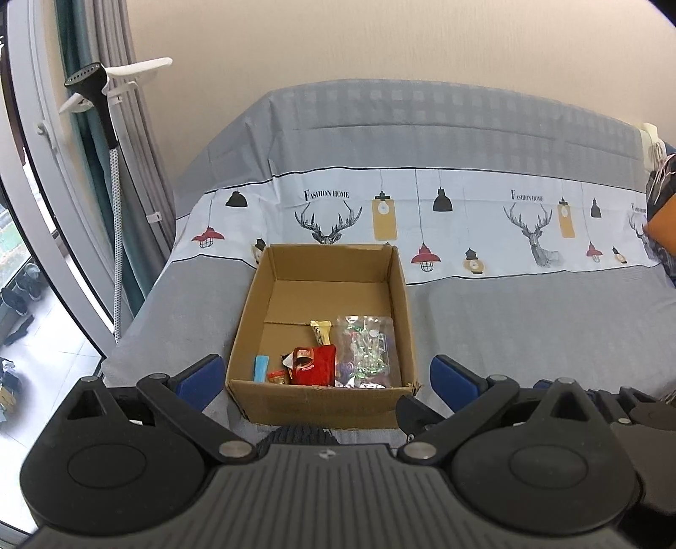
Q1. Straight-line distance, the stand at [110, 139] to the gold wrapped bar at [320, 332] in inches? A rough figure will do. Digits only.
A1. 30

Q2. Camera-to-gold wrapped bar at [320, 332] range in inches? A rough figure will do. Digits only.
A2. 23

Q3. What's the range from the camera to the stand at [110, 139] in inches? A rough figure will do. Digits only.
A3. 25

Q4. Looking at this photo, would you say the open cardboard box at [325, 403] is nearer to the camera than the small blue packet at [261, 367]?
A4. yes

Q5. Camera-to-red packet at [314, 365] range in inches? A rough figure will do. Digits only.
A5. 21

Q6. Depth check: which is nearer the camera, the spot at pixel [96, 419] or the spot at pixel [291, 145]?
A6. spot at pixel [96, 419]

